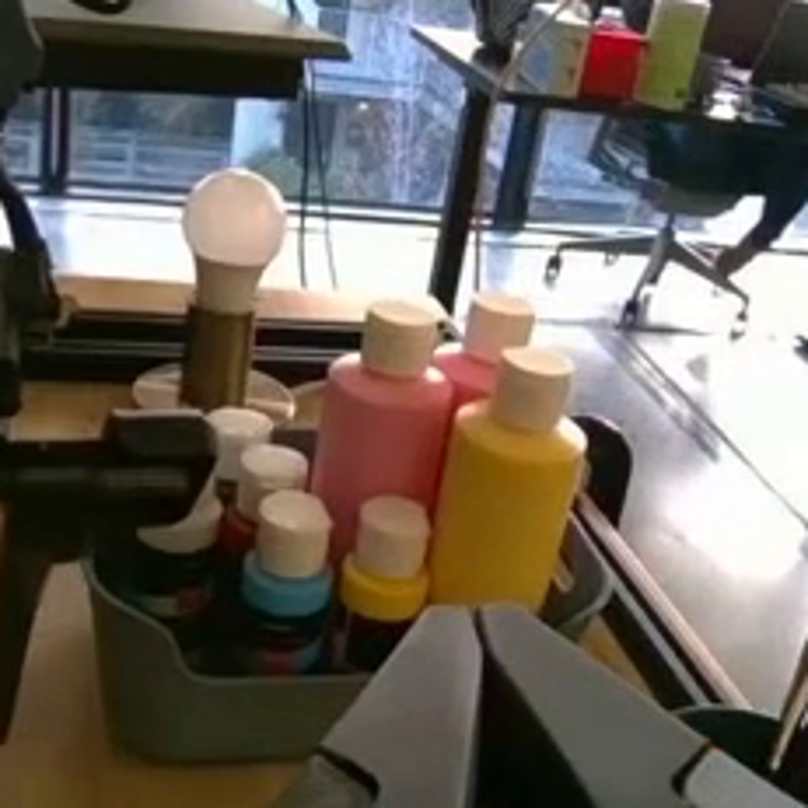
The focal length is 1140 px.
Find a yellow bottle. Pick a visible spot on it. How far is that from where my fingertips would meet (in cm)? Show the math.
Where the fingertips would meet: pixel (494, 644), depth ≈ 10.9 cm
Yellow bottle: pixel (508, 487), depth ≈ 41.2 cm
Forward = object depth − fingertip depth = 41.2 − 10.9 = 30.3 cm
Right of the fingertips ≈ 3.5 cm
Down from the fingertips ≈ -0.5 cm
Distance = √(forward² + right² + down²) = √(30.3² + 3.5² + (-0.5)²) = 30.5 cm
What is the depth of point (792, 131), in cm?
247.8
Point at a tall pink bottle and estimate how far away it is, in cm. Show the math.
Position in the image: (386, 452)
Opposite edges: (319, 418), (447, 440)
Apparent size = √((447 − 319)² + (440 − 418)²) = 130 px
Real size ≈ 5.0 cm
Depth = focal length × real size / apparent size = 1140 × 5.0 / 130 = 43.8 cm
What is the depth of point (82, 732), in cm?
44.4
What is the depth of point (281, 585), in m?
0.42
